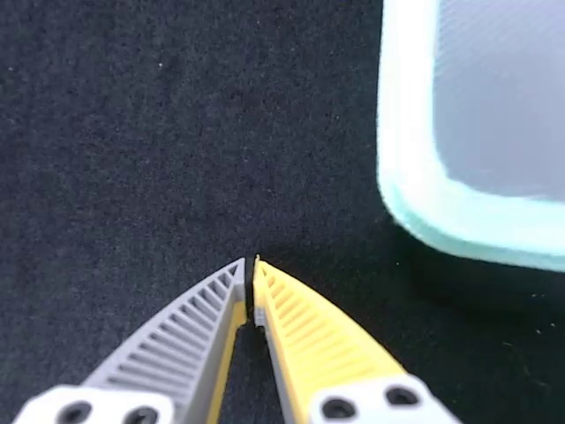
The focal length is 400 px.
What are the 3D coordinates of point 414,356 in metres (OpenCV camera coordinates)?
(0.051, 0.057, 0.156)

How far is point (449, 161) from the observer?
0.160 m

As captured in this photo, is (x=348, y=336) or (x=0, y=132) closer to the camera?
(x=348, y=336)

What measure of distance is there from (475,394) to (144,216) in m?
0.148

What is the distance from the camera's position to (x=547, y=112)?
0.160 metres

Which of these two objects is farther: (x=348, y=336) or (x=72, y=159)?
(x=72, y=159)

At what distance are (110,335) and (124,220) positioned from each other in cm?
4.7

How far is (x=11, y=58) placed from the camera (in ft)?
0.587

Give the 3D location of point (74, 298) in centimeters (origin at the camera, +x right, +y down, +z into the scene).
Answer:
(-8.6, 3.6, 16.7)

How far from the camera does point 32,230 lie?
0.170 m

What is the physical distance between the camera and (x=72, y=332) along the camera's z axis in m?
0.165

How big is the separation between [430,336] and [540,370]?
0.134 feet

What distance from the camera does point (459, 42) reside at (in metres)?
0.165

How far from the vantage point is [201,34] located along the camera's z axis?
17.6 cm

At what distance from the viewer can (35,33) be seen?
0.180 meters

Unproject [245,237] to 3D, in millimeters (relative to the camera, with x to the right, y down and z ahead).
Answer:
(-15, 11, 165)

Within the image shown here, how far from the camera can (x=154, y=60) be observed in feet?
0.575

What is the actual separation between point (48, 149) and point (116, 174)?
3.2 cm

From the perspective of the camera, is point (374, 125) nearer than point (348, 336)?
No

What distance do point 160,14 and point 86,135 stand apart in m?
0.062

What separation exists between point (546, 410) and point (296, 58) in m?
0.168
